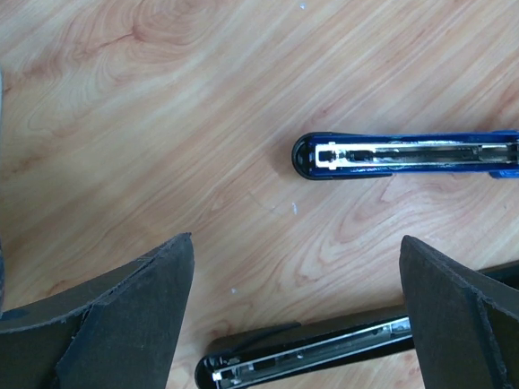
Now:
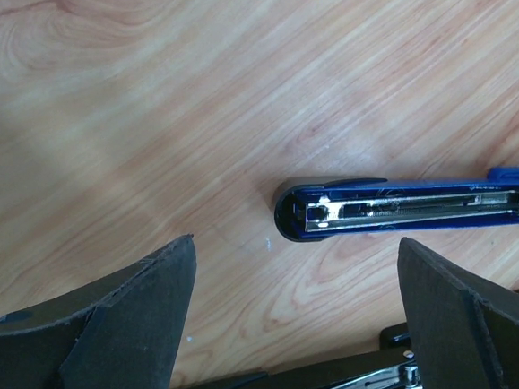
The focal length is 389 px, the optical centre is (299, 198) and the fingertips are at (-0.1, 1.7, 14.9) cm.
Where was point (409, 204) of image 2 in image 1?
[408, 152]
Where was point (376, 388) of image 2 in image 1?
[401, 338]
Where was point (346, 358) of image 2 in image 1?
[373, 311]
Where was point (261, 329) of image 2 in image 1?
[293, 284]
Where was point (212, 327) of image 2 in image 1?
[252, 281]
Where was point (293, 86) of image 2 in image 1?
[305, 79]
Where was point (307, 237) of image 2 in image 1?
[319, 175]
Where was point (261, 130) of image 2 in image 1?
[282, 114]
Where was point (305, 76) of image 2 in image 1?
[313, 70]
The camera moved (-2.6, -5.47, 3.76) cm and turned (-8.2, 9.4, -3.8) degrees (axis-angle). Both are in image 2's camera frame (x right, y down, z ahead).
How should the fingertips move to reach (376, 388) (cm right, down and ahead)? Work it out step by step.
In image 1: (401, 338)
Lens distortion: small
Corrected for the turn = (401, 338) rotated by (8.2, -9.4, 3.8) degrees = (325, 279)
Disparity in y = 279 - 388 = -109 px
Pixels from centre = 279 - 198 = 81 px
Depth = (focal length * move down - pixels from centre * move ahead) / disparity = (389 * (-5.47) - 81 * 3.76) / (-109) = (-2127.83 - 304.56) / (-109) = -2432.39 / (-109) = 22.3 cm
Right of the camera: about 4.5 cm
Down from the camera: about 11.1 cm
Offset = (right, down, depth) - fingertips = (4.5, 11.1, 22.3) - (-0.1, 1.7, 14.9) = (4.6, 9.4, 7.4) cm
Between the fingers? no
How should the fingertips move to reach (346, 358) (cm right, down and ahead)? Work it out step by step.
In image 1: (373, 311)
Lens distortion: small
Corrected for the turn = (373, 311) rotated by (8.2, -9.4, 3.8) degrees = (302, 254)
Disparity in y = 254 - 358 = -104 px
Pixels from centre = 254 - 198 = 56 px
Depth = (focal length * move down - pixels from centre * move ahead) / disparity = (389 * (-5.47) - 56 * 3.76) / (-104) = (-2127.83 - 210.56) / (-104) = -2338.39 / (-104) = 22.5 cm
Right of the camera: about 2.8 cm
Down from the camera: about 9.4 cm
Offset = (right, down, depth) - fingertips = (2.8, 9.4, 22.5) - (-0.1, 1.7, 14.9) = (2.9, 7.7, 7.6) cm
Between the fingers? no
